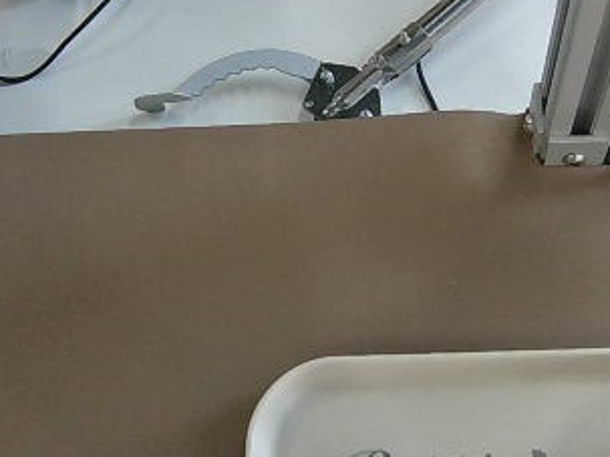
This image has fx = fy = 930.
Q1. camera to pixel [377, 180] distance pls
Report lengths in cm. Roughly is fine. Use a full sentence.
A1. From the lens, pixel [377, 180] is about 43 cm away.

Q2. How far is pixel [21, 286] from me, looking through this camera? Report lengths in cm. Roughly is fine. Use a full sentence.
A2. Pixel [21, 286] is at a depth of 42 cm.

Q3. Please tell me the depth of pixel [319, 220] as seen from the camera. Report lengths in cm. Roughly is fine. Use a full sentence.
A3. The camera is separated from pixel [319, 220] by 42 cm.

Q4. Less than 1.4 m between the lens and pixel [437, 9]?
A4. Yes.

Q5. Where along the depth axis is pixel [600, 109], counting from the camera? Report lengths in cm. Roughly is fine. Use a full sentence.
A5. Along the camera's viewing axis, pixel [600, 109] is 38 cm out.

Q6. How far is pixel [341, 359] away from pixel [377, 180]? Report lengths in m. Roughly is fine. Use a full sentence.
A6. The real-world distance between pixel [341, 359] and pixel [377, 180] is approximately 0.09 m.

